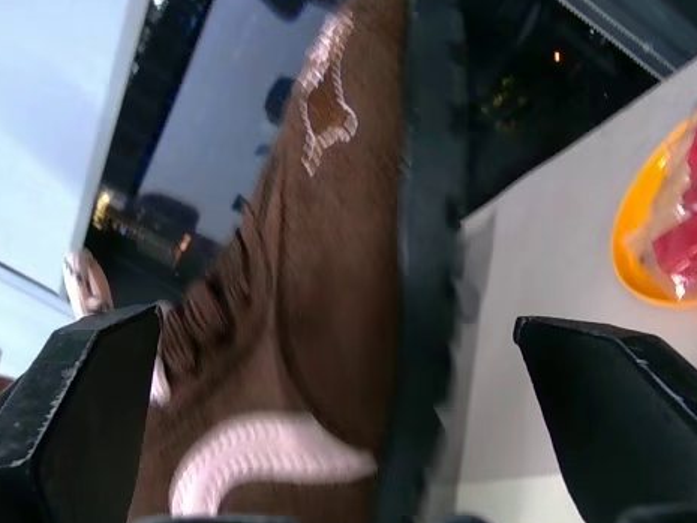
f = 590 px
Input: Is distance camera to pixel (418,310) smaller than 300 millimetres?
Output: yes
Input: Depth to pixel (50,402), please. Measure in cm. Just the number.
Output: 6.1
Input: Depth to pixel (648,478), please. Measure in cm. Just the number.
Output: 7.3
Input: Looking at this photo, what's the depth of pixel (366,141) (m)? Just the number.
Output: 0.133
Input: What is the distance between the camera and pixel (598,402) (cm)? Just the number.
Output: 8.3
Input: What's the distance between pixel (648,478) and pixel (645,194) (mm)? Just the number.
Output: 458
